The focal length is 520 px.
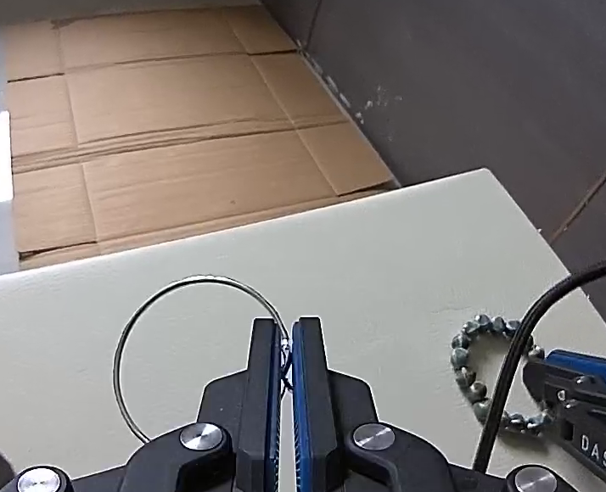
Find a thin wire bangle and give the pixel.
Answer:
[143, 330]

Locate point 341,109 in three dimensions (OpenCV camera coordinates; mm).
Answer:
(84, -292, 1093)

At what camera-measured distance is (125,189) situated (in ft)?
2.708

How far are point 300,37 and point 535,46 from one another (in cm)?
67.7

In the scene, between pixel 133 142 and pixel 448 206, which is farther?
pixel 133 142

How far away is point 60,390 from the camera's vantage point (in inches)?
7.65

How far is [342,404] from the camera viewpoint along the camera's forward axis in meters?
0.093

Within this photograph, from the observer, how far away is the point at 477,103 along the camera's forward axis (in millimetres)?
770

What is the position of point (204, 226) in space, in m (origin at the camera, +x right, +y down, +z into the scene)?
(-0.155, -0.029, 0.820)

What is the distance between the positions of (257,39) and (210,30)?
0.382 feet

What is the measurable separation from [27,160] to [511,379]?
0.846 meters

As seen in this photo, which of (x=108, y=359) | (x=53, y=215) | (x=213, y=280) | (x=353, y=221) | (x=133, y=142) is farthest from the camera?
(x=133, y=142)

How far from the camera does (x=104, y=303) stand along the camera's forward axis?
0.224 m

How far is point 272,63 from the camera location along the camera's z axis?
1.140 m

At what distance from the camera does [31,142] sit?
2.744 ft

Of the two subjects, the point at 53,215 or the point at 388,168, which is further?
the point at 388,168

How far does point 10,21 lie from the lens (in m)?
1.028

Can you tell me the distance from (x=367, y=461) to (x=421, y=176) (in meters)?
0.896
